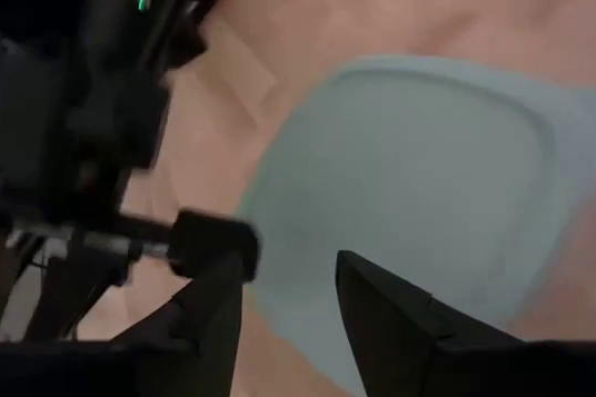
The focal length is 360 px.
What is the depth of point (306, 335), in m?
0.259
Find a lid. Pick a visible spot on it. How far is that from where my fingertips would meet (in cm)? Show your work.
Where the fingertips would meet: at (294, 263), depth: about 10.9 cm
Lid: at (424, 189), depth: about 23.2 cm
Forward = object depth - fingertip depth = 23.2 - 10.9 = 12.3 cm
Right of the fingertips: about 9.6 cm
Down from the fingertips: about -2.6 cm
Total distance = sqrt(forward^2 + right^2 + down^2) = sqrt(12.3^2 + 9.6^2 + (-2.6)^2) = 15.8 cm
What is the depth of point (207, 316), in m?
0.065
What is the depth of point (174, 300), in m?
0.072
